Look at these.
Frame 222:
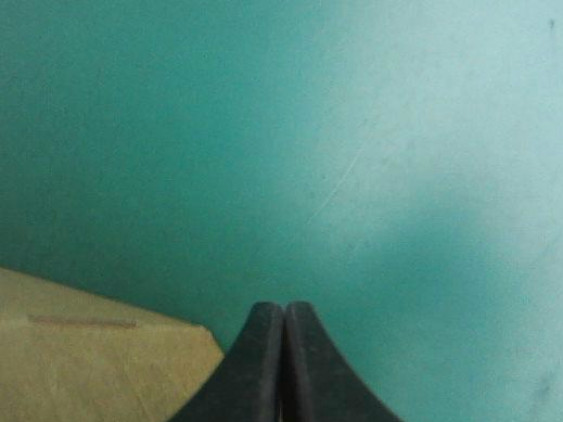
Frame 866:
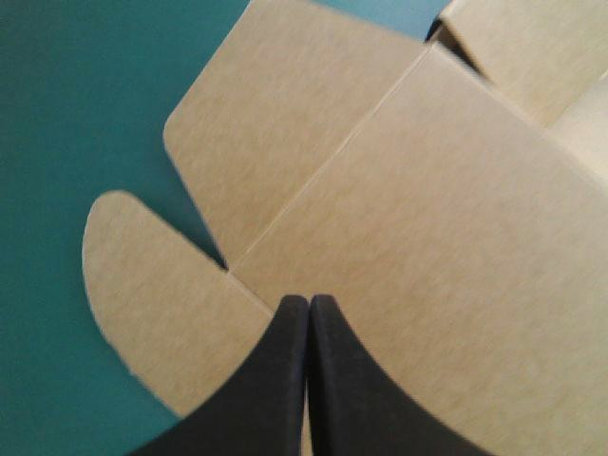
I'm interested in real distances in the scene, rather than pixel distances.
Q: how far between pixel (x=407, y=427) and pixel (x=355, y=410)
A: 0.8 cm
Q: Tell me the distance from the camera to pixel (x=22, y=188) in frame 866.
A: 33.4 cm
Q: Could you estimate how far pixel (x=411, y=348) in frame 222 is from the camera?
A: 22.8 cm
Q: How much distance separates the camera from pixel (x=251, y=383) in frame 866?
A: 7.8 cm
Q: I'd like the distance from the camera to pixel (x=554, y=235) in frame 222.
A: 21.2 cm
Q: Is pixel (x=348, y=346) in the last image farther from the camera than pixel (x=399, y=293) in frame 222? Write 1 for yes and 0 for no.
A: 0
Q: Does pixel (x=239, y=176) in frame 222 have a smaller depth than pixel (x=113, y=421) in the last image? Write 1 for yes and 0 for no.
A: 1
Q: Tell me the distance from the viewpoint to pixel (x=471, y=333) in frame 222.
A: 22.2 cm
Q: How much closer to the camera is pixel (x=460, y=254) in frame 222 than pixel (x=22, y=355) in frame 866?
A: 9.9 cm
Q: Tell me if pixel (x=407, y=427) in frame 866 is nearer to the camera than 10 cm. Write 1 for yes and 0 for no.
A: 1
